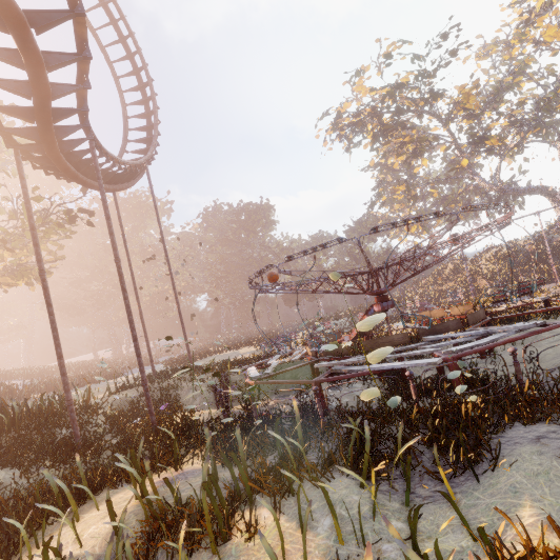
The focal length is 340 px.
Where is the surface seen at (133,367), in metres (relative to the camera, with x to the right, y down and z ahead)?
(-18.32, 11.18, 42.83)

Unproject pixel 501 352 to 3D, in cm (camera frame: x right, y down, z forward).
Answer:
(708, 231, 1023)

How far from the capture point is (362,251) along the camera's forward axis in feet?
29.2

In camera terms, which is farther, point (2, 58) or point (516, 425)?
point (2, 58)

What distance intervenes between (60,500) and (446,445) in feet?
22.9

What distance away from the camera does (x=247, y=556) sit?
12.3ft

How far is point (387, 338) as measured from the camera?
32.6 feet

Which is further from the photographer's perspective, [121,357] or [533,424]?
[121,357]

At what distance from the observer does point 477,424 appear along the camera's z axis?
5.39 m

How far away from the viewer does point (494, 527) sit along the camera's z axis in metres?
3.20

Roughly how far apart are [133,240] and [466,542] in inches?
2976

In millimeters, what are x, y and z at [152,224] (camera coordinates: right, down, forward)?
(-27195, -11597, 74879)

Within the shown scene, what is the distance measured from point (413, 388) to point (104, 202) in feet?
35.0

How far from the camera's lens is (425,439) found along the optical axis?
523 cm

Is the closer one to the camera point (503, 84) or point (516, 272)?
point (516, 272)

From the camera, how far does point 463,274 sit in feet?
129

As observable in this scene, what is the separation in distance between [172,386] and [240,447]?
453 inches

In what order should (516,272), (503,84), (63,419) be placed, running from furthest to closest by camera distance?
(503,84) → (516,272) → (63,419)

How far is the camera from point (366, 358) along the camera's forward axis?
5.36 metres

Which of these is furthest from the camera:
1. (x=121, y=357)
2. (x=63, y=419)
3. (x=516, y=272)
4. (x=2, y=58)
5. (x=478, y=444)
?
(x=121, y=357)

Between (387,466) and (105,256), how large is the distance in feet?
212

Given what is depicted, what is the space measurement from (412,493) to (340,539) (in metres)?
1.60

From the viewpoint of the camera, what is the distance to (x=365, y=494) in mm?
4465
